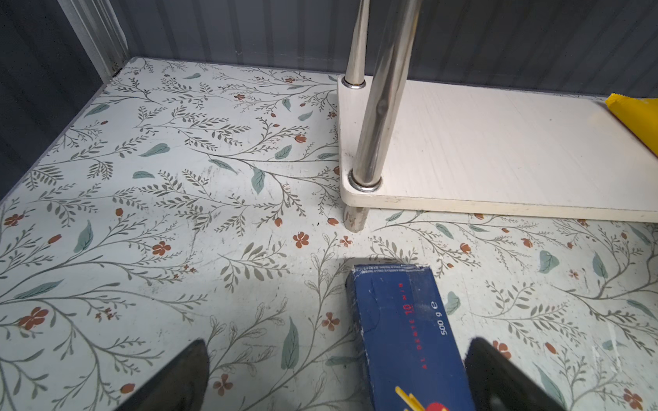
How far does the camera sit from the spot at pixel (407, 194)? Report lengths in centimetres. It's roughly 23 cm from the lens.
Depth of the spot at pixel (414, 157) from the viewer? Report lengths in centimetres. Roughly 26 cm from the viewpoint.
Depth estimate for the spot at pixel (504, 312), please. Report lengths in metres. It's 0.24 m away.
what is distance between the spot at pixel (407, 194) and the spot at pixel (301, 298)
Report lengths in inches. Close to 5 in.
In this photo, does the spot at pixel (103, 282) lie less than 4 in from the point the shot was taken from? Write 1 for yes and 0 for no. 0
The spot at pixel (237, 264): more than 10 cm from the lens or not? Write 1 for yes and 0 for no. 1
